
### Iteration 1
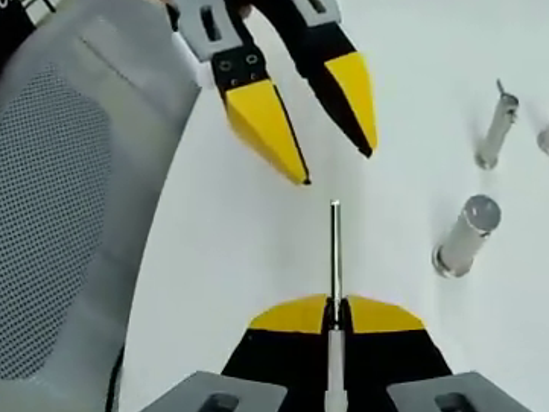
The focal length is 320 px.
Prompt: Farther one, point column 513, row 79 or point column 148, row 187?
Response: point column 148, row 187

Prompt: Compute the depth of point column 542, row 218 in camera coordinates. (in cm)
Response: 16.5


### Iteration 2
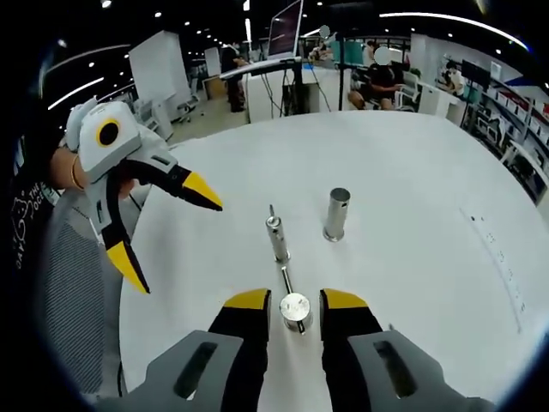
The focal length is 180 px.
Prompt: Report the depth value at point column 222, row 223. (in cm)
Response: 24.2

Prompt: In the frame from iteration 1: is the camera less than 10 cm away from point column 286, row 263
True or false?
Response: False.

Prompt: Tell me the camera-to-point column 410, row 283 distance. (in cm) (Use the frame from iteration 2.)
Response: 15.6


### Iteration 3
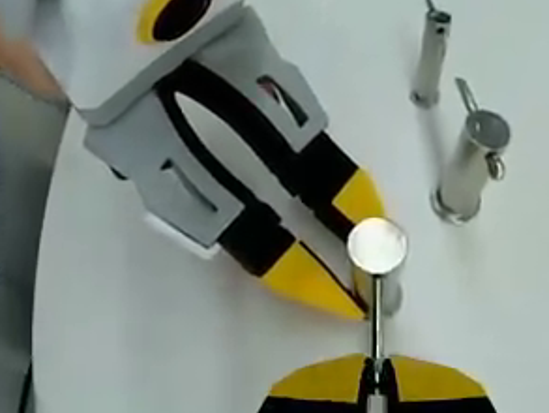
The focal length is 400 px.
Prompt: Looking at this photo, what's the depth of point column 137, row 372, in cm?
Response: 18.5

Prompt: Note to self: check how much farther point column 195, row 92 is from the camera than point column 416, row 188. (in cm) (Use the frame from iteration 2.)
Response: 294.8

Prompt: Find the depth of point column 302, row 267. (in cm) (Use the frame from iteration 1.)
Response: 20.1

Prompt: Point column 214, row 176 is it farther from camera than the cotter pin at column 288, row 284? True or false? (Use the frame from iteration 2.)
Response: True.

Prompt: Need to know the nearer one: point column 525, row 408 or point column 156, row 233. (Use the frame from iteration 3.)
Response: point column 525, row 408

